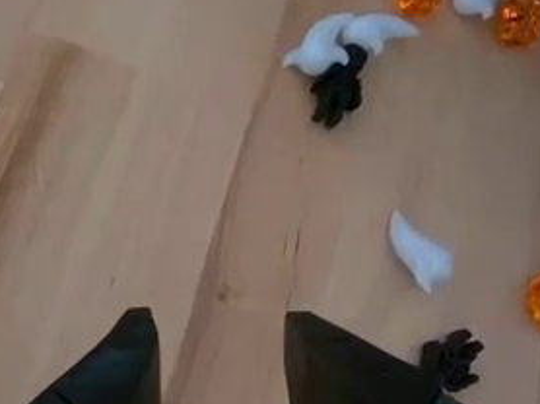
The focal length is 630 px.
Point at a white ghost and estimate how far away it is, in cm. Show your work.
Location: (428, 257)
Endpoints: (391, 225), (446, 280)
Apparent span = √((446 - 391)² + (280 - 225)²) = 78 px
Physical span ≈ 2.9 cm
Distance = focal length · physical span / apparent span = 630 · 2.9 / 78 = 23.4 cm
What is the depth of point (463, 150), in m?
0.261
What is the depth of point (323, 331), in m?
0.098
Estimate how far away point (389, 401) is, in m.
0.073
